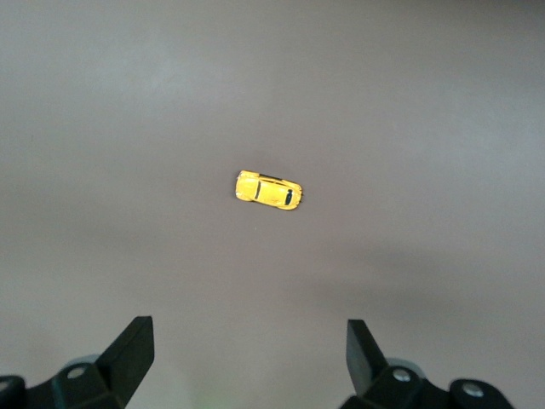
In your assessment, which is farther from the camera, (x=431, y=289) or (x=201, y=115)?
(x=431, y=289)

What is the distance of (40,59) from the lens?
52.2 centimetres

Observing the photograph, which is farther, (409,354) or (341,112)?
(409,354)

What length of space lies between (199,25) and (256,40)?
9.1 centimetres

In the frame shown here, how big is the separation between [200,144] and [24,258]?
388 millimetres

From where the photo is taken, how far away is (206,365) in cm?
61.7

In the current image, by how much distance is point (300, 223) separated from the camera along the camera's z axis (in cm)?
55.6

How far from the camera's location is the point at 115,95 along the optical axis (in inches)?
20.77

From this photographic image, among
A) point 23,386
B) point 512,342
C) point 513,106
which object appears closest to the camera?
point 23,386

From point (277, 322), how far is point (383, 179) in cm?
31.2

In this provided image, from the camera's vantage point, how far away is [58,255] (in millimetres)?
586

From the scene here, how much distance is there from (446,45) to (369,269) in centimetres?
37.2

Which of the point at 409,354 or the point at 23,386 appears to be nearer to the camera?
the point at 23,386

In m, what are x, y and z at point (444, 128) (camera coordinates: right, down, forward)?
(0.267, -0.122, 0.516)

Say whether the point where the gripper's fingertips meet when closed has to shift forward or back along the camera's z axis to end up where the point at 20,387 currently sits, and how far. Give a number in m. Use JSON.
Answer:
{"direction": "back", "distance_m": 0.057}

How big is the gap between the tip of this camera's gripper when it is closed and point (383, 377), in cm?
7.5

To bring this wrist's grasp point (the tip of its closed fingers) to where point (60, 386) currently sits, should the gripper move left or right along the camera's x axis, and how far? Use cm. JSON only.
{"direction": "left", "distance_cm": 5.5}

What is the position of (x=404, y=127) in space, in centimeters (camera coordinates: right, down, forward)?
(20.6, -12.4, 51.8)

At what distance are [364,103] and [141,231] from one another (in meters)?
0.43

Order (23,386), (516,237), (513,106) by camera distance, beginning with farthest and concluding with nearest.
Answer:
(516,237) > (513,106) > (23,386)

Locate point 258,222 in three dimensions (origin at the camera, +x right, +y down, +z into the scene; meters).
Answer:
(-0.027, 0.029, 0.560)

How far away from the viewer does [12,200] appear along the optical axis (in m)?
0.57

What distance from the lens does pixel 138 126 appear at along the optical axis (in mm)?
536

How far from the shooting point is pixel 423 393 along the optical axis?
3.93 inches

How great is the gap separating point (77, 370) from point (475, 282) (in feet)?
2.03

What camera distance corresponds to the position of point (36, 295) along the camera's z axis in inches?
23.74

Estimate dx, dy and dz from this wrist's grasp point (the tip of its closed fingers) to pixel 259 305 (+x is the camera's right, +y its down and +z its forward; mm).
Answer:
(-17, 118, 424)
